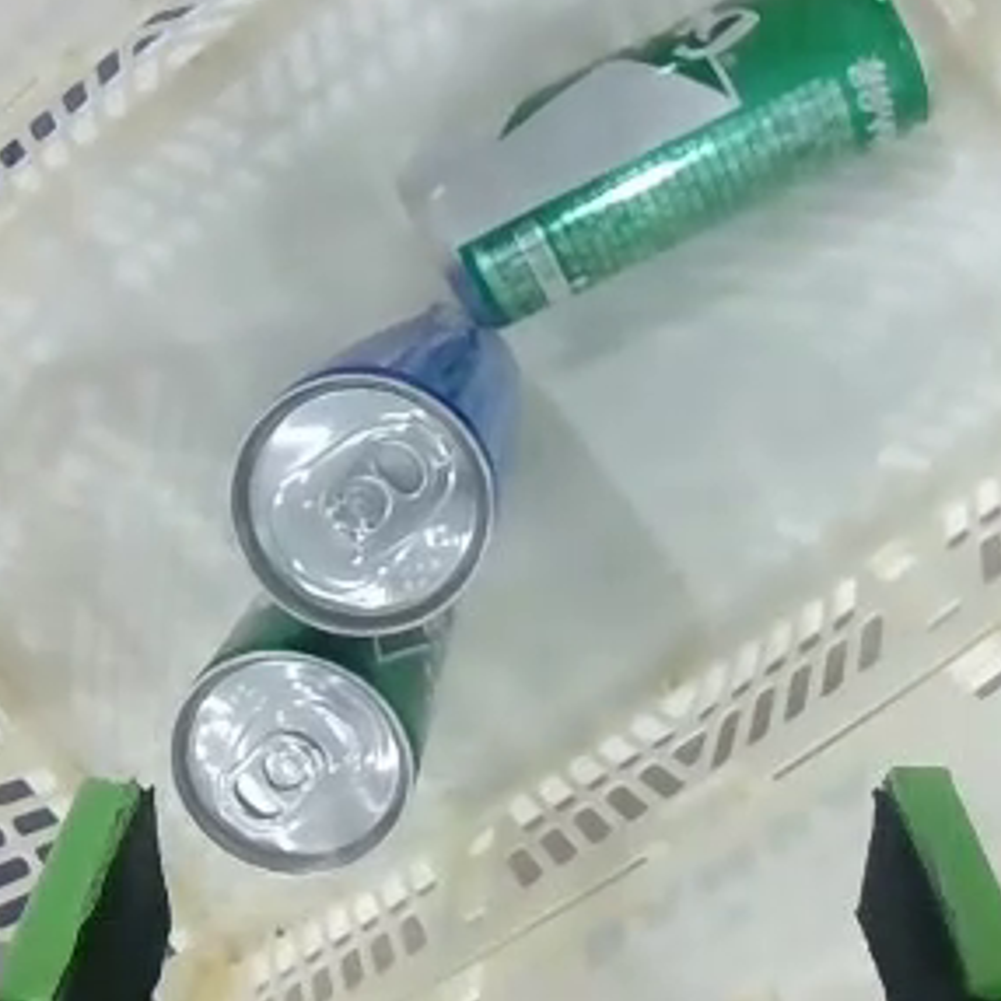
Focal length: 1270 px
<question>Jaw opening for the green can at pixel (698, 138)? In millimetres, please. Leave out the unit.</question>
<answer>47</answer>
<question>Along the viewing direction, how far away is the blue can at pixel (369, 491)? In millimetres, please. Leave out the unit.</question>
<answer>240</answer>
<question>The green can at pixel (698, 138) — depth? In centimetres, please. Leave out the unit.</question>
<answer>29.8</answer>
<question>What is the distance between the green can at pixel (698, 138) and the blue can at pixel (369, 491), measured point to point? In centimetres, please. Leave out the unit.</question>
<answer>12.8</answer>
